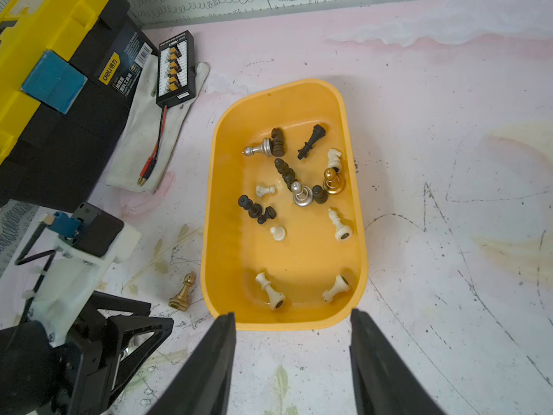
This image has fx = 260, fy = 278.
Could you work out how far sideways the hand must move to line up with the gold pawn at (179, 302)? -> left by 131 mm
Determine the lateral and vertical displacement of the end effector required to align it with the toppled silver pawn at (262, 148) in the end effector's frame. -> left by 36 mm; down by 34 mm
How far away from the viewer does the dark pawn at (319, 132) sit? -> 334 mm
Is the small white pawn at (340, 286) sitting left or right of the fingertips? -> right
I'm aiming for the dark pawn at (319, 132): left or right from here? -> right
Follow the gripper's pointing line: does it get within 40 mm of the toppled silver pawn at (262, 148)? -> no
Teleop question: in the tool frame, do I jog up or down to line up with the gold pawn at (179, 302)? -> down
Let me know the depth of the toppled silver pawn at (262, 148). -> 346 mm
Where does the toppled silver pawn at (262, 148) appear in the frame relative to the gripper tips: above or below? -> above
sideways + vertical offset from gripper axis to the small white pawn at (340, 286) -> right by 51 mm; down by 119 mm
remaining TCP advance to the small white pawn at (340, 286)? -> 127 mm
